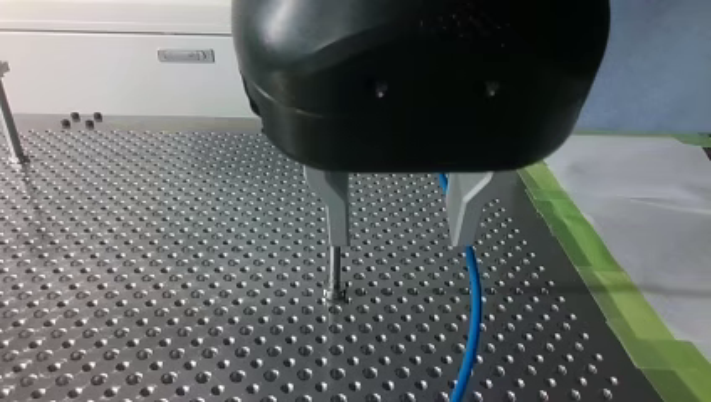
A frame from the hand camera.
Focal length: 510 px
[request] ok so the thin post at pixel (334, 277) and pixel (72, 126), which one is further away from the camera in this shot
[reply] Pixel (72, 126).
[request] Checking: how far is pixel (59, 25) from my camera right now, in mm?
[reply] ~1062 mm.
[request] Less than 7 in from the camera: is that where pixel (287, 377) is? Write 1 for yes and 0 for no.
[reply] 0
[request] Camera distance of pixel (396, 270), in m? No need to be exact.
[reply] ~0.42 m.
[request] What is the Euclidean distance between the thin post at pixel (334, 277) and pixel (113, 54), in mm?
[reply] ~961 mm.
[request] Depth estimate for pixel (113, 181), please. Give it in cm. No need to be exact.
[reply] ~53 cm.
